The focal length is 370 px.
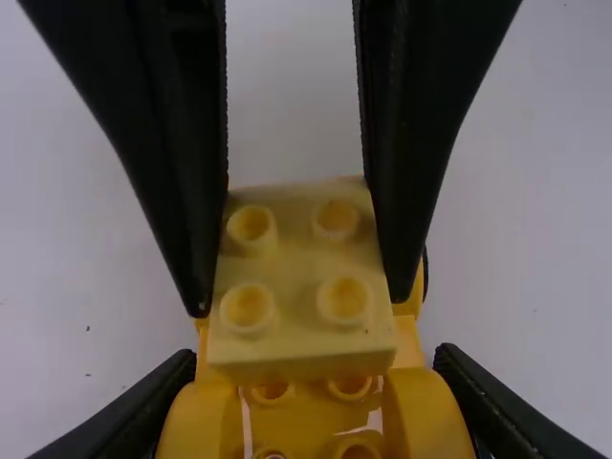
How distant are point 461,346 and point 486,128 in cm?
9.3

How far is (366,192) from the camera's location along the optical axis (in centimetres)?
7.8

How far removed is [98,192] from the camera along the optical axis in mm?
135

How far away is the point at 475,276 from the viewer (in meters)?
0.117

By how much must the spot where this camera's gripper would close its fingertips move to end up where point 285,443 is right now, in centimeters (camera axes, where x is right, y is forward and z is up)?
(-0.6, -2.2, -0.7)

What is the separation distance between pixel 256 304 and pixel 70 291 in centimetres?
8.0

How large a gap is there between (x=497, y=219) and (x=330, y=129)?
0.072 metres

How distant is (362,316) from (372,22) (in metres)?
0.057

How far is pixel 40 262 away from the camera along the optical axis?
0.120m

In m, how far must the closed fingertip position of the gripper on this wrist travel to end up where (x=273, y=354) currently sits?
0.032

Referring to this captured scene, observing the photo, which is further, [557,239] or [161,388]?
[557,239]

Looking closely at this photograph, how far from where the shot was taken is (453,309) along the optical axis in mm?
111

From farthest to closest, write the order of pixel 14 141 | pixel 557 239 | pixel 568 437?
1. pixel 14 141
2. pixel 557 239
3. pixel 568 437

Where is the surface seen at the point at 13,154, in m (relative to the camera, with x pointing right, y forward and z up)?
(-0.118, 0.145, 0.031)

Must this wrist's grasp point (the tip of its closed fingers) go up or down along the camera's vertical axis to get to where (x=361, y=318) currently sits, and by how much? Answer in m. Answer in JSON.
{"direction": "up", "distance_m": 0.019}

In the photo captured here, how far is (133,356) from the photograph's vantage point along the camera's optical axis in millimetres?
104

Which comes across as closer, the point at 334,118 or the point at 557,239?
the point at 557,239

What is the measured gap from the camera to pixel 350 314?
0.222 ft

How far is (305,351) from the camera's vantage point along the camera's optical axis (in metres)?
0.066

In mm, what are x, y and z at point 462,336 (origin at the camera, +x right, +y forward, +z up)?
(43, 107, -30)

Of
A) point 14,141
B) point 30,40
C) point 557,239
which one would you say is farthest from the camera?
point 30,40

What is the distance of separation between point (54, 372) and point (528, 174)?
167 mm

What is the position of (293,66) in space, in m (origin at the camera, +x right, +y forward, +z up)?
(-0.010, 0.174, 0.078)

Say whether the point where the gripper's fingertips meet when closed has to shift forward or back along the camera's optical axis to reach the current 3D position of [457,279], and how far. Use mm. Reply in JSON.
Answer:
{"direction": "forward", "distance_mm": 22}

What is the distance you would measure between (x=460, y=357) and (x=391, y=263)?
0.031 meters

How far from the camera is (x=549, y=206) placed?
13.1cm
